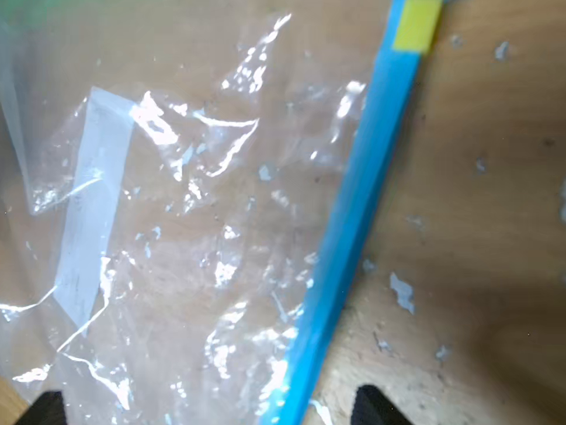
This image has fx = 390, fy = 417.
### Between the spot at (382, 311) and the spot at (30, 28), how much farther out is the latter?
A: 5.0 inches
B: 7.6 inches
A: 5.0 inches

### Which of the spot at (263, 222) and the spot at (121, 284) is the camera farther from?
A: the spot at (121, 284)
B: the spot at (263, 222)
A: the spot at (121, 284)

### Determine whether the spot at (247, 103) or the spot at (138, 382) is closer to the camera.
A: the spot at (138, 382)
B: the spot at (247, 103)
B: the spot at (247, 103)

